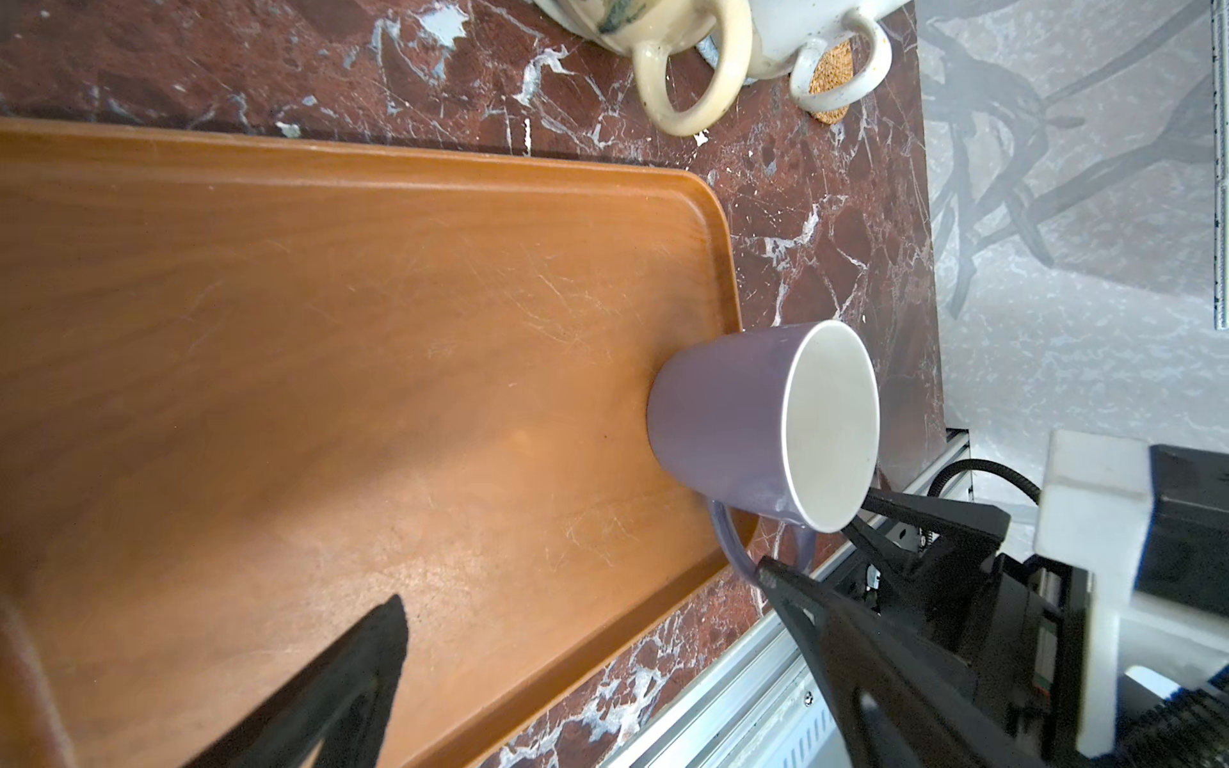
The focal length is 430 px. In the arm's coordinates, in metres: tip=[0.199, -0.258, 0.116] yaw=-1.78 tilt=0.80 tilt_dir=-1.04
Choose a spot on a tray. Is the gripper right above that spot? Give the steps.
Tray: pixel (335, 353)
Spot straight below the gripper: (452, 523)
Offset right in the image ≈ -0.042 m
Offset up in the image ≈ 0.063 m
Image right, in the arm's axes = (cos(yaw), sin(yaw)) = (cos(-1.78), sin(-1.78)) = (-0.208, -0.978)
Image up, in the arm's axes = (-sin(yaw), cos(yaw)) = (0.978, -0.208)
Move = offset right × image right + offset up × image up = -0.042 × (-0.208, -0.978) + 0.063 × (0.978, -0.208) = (0.070, 0.028) m
Target = tip + move = (0.199, -0.258) + (0.070, 0.028) = (0.269, -0.230) m
Length of the move = √(0.070² + 0.028²) = 0.075 m
Lined up (within 0.02 m)? 0.075 ≥ 0.02, so no
